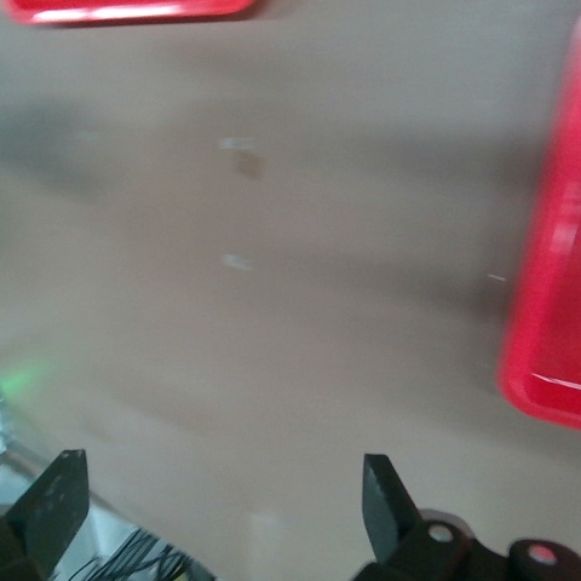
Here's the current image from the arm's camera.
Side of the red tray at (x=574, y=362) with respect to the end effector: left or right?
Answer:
right
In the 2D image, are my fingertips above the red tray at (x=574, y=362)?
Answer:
no
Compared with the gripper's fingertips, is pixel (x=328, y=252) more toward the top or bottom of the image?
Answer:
top
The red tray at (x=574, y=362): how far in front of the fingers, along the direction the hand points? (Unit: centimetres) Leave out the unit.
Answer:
23.7
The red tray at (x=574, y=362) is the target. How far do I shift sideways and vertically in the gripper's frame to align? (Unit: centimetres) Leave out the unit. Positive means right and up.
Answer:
28.7, -2.9
